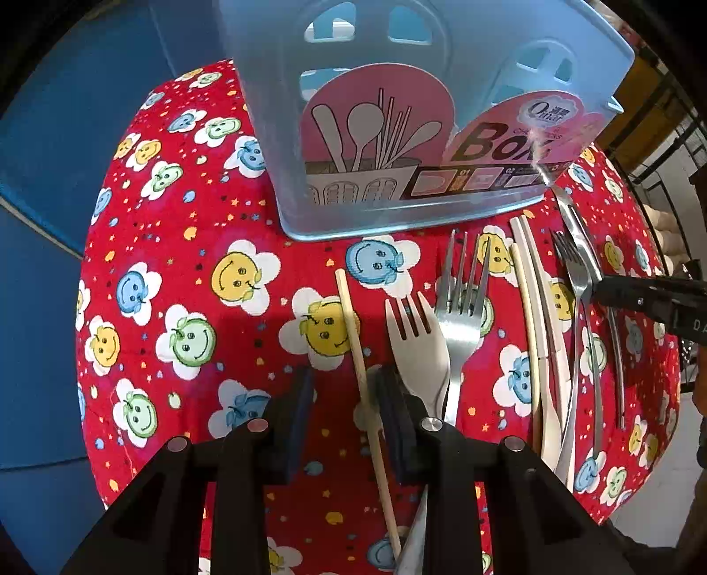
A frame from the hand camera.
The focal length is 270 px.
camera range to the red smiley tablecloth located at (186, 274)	0.13m
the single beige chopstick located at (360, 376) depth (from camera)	0.12m
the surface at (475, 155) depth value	0.09m
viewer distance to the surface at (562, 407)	0.12m
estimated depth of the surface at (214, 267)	0.14m
